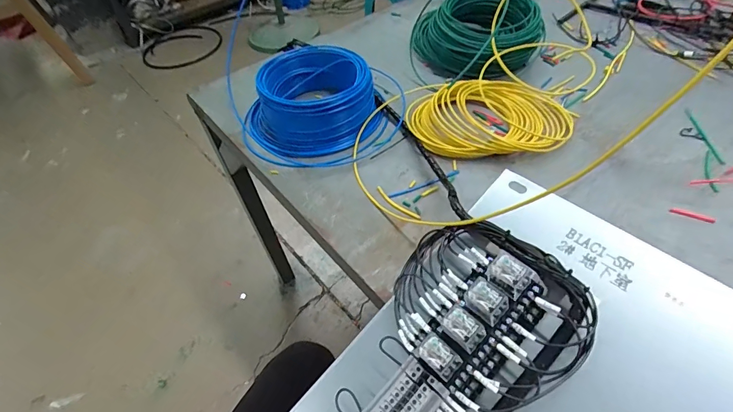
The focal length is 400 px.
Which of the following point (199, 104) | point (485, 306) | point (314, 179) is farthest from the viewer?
point (199, 104)

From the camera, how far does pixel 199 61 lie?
2487 mm

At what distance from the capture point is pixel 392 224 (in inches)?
19.25

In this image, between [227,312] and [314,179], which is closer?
[314,179]

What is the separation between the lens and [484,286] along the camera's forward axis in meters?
0.322

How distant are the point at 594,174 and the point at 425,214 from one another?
22.4 cm

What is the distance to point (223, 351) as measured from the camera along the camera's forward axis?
1045mm

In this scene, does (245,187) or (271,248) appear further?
(271,248)

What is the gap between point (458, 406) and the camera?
0.318 metres

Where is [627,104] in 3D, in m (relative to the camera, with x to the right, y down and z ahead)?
(0.390, -0.152, 0.594)

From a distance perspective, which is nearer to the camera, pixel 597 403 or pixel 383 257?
pixel 597 403

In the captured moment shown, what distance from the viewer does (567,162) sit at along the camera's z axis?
0.531 meters

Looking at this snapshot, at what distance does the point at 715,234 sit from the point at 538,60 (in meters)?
0.395

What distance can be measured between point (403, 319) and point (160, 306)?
58.49 inches

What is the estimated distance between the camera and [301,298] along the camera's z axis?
1.139 m

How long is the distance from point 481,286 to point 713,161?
0.424 meters

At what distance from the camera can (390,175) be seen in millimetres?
544

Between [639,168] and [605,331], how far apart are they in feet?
0.889

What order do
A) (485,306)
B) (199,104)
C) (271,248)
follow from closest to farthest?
(485,306) → (199,104) → (271,248)

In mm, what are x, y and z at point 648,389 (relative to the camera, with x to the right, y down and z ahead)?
(224, 146, 316)

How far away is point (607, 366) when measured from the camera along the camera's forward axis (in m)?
0.332

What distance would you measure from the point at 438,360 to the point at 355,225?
22.0 cm

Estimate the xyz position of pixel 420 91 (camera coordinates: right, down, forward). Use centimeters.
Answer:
(8.9, -18.8, 65.3)
